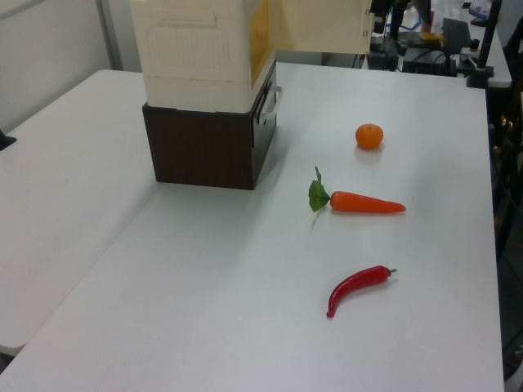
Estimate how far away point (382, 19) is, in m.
1.070
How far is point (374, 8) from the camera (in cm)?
105.3
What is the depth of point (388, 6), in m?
1.055
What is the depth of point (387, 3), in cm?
105.6
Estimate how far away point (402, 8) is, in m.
1.128
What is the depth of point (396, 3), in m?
1.130
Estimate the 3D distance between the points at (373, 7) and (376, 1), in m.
0.014
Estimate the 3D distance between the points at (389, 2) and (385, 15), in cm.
2.6
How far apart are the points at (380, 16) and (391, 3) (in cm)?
3.3
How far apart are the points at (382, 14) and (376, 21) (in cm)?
3.0
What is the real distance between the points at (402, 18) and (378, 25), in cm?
10.1
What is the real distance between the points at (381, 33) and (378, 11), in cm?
5.5
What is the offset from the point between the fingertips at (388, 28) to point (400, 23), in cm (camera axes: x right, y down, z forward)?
3.4, -1.9, 2.2
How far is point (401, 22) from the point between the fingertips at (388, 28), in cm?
4.5
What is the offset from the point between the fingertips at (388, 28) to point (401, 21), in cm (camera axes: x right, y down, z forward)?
3.5, -2.1, 1.9
